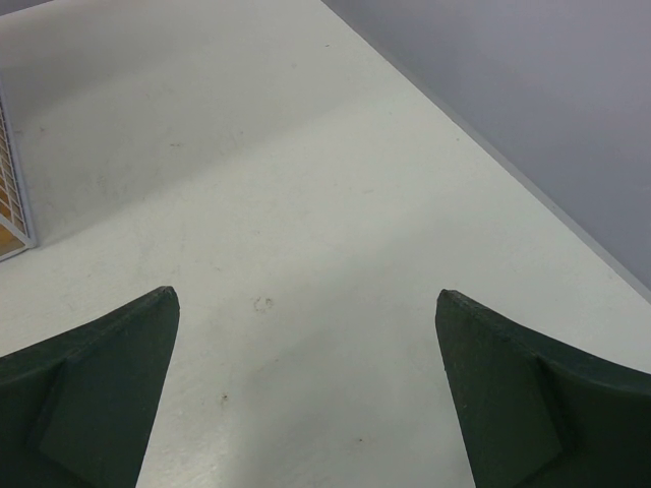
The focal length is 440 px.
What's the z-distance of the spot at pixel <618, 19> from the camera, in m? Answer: 0.238 m
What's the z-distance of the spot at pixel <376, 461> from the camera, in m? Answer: 0.201 m
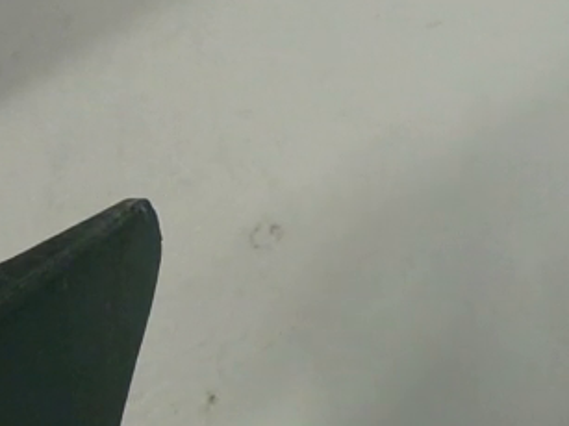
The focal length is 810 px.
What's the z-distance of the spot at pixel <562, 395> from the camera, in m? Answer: 0.226 m
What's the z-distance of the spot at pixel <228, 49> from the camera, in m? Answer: 0.302 m
